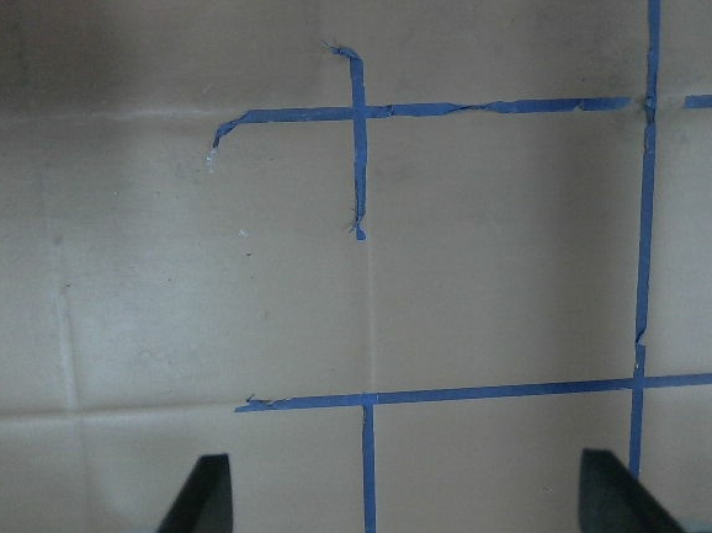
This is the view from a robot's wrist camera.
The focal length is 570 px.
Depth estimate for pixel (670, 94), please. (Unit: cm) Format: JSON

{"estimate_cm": 46.4}

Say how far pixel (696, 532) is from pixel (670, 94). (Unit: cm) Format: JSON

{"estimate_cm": 40.5}

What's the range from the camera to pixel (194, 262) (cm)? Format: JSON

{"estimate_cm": 47.0}

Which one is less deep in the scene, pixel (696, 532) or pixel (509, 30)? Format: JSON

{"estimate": "pixel (509, 30)"}

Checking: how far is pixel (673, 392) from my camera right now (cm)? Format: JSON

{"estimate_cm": 51.1}

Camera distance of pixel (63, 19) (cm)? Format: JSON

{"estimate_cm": 43.2}

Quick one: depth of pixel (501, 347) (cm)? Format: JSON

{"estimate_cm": 49.6}

